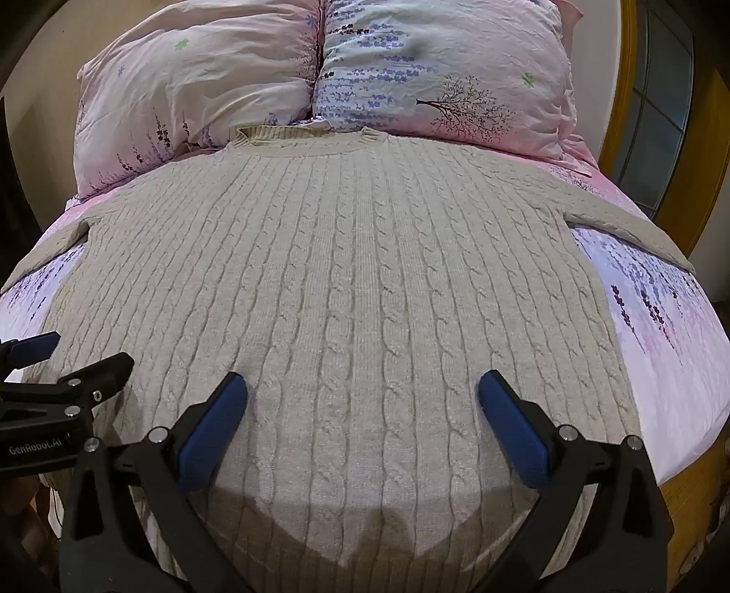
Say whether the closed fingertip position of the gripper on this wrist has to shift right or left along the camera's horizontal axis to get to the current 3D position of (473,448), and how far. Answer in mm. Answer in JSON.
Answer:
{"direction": "right", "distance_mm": 42}

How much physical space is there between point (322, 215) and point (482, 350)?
0.143 meters

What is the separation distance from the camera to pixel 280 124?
33.9 centimetres

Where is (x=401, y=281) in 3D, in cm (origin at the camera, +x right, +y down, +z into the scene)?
(2.0, -0.9, 15.2)

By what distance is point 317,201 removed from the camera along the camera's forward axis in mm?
212

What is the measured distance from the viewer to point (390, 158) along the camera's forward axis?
281mm

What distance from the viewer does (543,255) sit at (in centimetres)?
16.6

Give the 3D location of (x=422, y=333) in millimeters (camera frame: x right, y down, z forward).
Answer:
(27, 16, 129)

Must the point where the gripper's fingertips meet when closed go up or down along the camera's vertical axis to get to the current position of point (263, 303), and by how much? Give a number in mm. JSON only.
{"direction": "up", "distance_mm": 34}

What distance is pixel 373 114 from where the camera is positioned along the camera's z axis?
323 mm

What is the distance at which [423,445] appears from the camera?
0.312ft

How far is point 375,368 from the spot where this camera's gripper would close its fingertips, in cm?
1.4

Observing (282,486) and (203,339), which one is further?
(203,339)

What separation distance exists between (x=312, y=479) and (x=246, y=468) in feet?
0.088

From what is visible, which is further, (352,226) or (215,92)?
(215,92)

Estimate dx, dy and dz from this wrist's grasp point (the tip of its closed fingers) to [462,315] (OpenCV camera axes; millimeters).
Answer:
(49, -28, 6)

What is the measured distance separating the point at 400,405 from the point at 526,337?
7.5 cm

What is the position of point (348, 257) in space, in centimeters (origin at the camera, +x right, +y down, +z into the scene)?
(-0.9, -2.4, 16.4)

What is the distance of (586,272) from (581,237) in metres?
0.077

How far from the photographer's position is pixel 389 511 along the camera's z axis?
7.9 centimetres

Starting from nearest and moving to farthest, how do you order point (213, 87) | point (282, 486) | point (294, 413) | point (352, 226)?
point (282, 486)
point (294, 413)
point (352, 226)
point (213, 87)

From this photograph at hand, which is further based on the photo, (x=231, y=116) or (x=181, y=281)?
(x=231, y=116)

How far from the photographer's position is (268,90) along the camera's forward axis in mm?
300

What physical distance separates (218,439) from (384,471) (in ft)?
0.197

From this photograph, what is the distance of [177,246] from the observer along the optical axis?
0.179 metres

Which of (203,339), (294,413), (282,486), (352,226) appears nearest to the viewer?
(282,486)

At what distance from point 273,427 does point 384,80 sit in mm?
400
